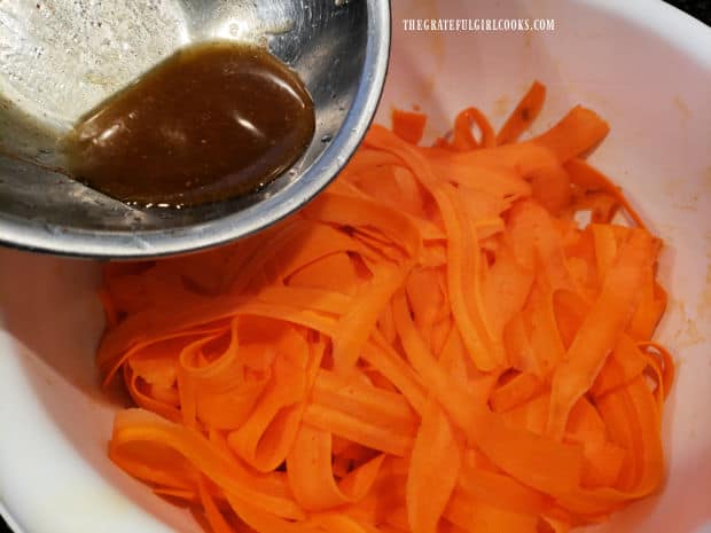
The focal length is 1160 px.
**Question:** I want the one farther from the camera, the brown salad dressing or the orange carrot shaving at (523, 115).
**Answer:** the orange carrot shaving

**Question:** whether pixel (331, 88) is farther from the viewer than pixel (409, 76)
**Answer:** no

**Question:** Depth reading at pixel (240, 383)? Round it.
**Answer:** about 0.32 m

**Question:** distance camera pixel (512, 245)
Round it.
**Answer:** about 0.36 m

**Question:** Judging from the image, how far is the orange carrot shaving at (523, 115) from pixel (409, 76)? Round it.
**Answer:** about 0.04 m

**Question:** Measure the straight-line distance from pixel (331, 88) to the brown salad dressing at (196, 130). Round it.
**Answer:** about 0.04 m

